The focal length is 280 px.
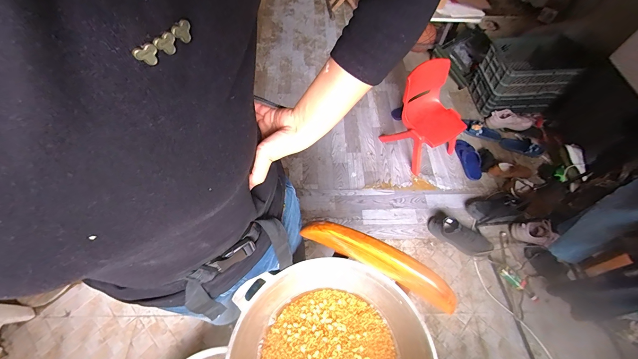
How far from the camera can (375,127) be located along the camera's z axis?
1.795 meters

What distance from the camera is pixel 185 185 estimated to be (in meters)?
0.210

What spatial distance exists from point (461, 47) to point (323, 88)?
214.0 centimetres

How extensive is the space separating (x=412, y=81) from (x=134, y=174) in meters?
1.422

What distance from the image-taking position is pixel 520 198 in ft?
4.753

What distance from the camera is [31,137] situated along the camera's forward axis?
14.4cm

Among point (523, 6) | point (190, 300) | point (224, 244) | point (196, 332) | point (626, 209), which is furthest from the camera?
point (523, 6)

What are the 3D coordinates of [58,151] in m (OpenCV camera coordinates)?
(-0.143, -0.015, 0.154)

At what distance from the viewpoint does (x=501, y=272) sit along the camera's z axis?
1275mm

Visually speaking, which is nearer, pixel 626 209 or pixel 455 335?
pixel 626 209

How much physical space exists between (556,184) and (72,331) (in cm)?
236.8

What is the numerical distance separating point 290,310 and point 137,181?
0.570m

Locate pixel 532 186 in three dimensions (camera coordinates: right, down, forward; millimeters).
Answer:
(1136, 36, 1485)

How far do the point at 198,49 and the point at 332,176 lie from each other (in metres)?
1.457

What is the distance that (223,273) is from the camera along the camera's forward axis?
1.300 ft

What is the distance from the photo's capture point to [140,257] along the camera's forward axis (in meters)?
0.255

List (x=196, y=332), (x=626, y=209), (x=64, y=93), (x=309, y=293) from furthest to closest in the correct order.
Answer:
(x=196, y=332) > (x=626, y=209) > (x=309, y=293) > (x=64, y=93)

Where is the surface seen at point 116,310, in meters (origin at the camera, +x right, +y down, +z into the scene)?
(-0.887, 0.572, 1.225)

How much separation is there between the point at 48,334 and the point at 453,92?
250.5 centimetres

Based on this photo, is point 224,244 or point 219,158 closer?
point 219,158

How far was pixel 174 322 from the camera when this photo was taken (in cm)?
120.0

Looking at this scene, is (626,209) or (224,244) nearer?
(224,244)

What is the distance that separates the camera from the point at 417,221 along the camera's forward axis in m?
1.462
